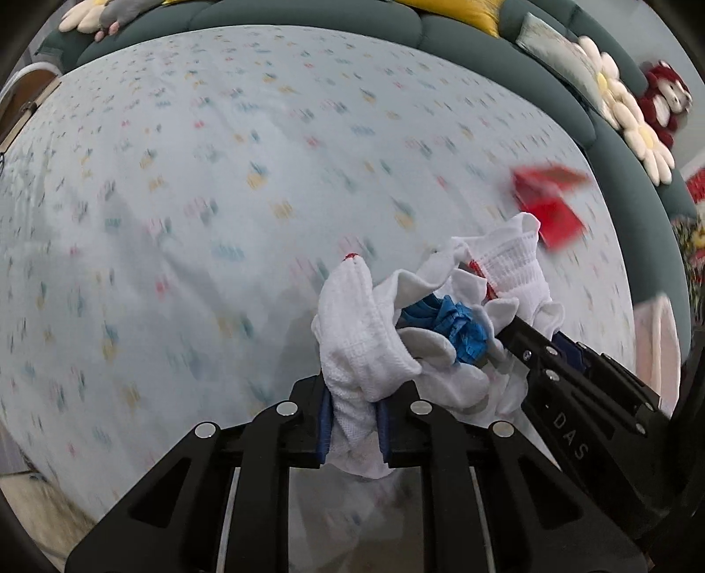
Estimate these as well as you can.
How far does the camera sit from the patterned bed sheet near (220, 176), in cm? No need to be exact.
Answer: 15 centimeters
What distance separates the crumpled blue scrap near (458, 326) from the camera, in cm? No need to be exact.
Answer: 12 centimeters
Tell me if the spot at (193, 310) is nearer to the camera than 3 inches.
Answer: Nope
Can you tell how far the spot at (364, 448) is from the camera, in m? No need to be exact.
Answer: 0.11 meters
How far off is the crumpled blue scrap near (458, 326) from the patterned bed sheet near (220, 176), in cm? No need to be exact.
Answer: 16 centimeters
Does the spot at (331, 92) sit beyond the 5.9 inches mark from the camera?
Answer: Yep
